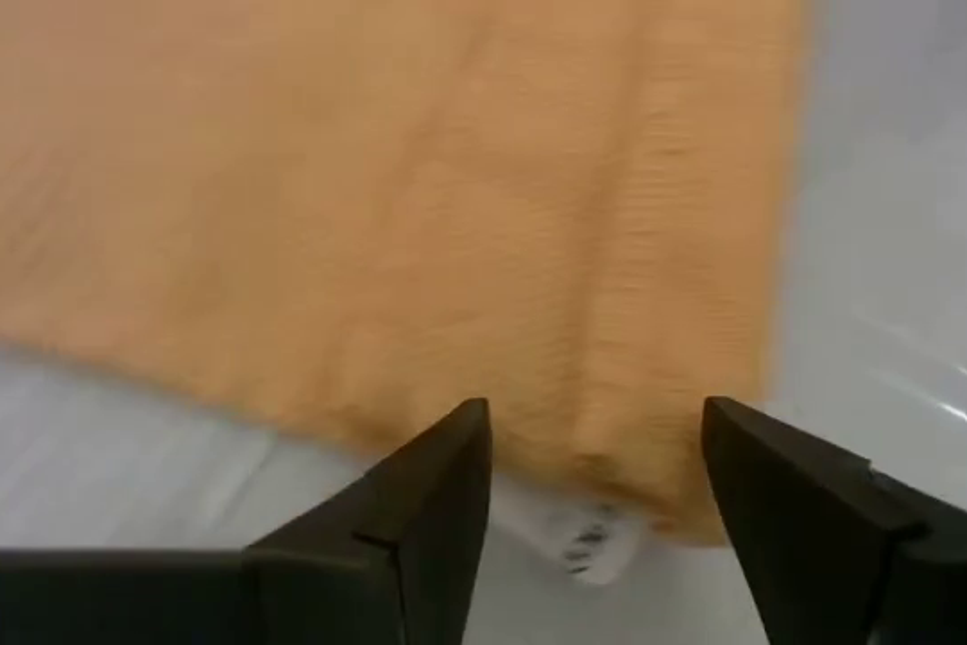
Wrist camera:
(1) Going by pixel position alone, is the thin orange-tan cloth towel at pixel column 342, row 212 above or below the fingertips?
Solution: Above
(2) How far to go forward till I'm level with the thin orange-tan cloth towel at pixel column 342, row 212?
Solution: ~3.6 centimetres
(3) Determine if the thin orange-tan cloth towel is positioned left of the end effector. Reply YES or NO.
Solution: YES
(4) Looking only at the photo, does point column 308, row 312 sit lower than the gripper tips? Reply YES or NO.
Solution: NO
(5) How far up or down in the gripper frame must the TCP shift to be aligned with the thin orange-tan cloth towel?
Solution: Up: 3.5 centimetres
